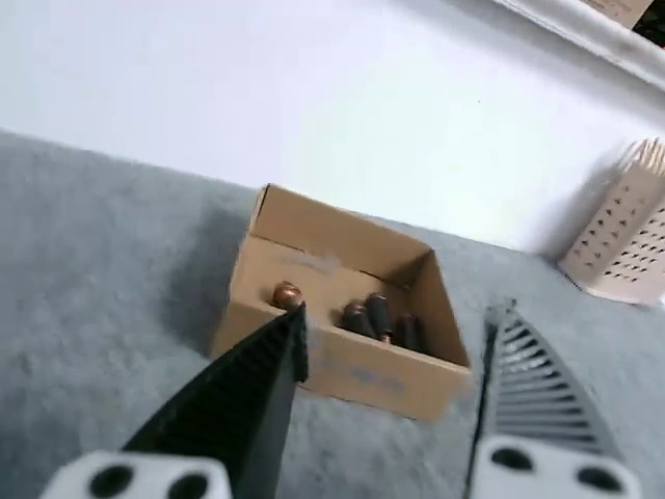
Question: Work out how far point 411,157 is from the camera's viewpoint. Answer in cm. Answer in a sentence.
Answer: The distance from the camera to point 411,157 is 51.0 cm.

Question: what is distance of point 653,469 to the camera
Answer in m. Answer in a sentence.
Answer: The estimated depth of point 653,469 from the camera is 0.357 m.

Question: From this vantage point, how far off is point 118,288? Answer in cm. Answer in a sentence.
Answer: From the viewpoint of this photo, point 118,288 is 29.7 cm away.

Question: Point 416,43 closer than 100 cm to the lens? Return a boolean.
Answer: True

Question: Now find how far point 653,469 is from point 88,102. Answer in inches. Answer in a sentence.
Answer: The 3D distance between point 88,102 and point 653,469 comes to 20.7 in.

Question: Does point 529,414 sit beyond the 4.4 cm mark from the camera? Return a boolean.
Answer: True

